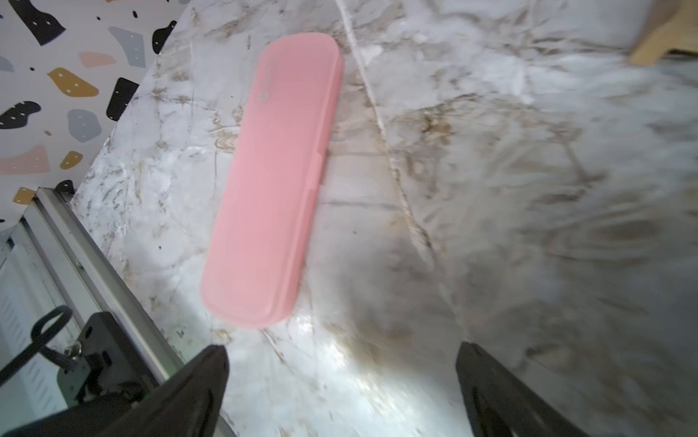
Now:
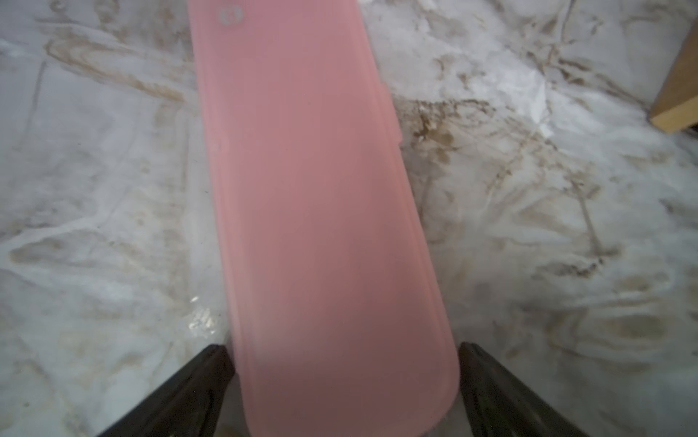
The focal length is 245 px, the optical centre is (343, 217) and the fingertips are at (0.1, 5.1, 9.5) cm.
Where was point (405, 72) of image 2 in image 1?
[410, 91]
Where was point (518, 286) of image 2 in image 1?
[515, 217]
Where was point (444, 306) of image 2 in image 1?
[457, 240]
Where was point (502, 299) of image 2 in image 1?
[503, 228]
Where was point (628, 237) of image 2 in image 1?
[614, 162]
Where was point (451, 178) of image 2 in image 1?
[453, 154]
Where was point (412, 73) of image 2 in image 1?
[415, 90]
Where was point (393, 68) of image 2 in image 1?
[401, 92]
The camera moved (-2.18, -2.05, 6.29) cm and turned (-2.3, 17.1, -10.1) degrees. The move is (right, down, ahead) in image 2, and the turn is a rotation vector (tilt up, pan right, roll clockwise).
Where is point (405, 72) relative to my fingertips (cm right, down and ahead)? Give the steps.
Same point in image 1: (410, 91)
Lens distortion: small
Corrected for the turn = (410, 91) rotated by (2.3, -17.1, 10.1) degrees = (357, 92)
Parallax in x = 357 - 405 = -48 px
Pixels from centre = 357 - 343 = 14 px
Depth = (focal length · move right - pixels from centre · move ahead) / parallax = (245 · (-2.18) - 14 · 6.29) / (-48) = (-534.1 - 88.06) / (-48) = -622.16 / (-48) = 13.0 cm
Right of the camera ≈ 3.3 cm
Down from the camera ≈ -7.2 cm
From the fingertips = (right, down, depth) - fingertips = (3.3, -7.2, 13.0) - (0.1, 5.1, 9.5) = (3.2, -12.3, 3.5) cm
Would closing now pinch that exact spot? no
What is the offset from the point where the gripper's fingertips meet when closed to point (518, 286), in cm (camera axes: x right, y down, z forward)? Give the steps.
Same point in image 1: (515, 217)
Lens distortion: small
Corrected for the turn = (515, 217) rotated by (2.3, -17.1, 10.1) degrees = (421, 228)
Parallax in x = 421 - 518 = -97 px
Pixels from centre = 421 - 343 = 78 px
Depth = (focal length · move right - pixels from centre · move ahead) / parallax = (245 · (-2.18) - 78 · 6.29) / (-97) = (-534.1 - 490.62) / (-97) = -1024.72 / (-97) = 10.6 cm
Right of the camera ≈ 7.6 cm
Down from the camera ≈ 2.7 cm
From the fingertips = (right, down, depth) - fingertips = (7.6, 2.7, 10.6) - (0.1, 5.1, 9.5) = (7.5, -2.4, 1.1) cm
Would closing now pinch that exact spot? no
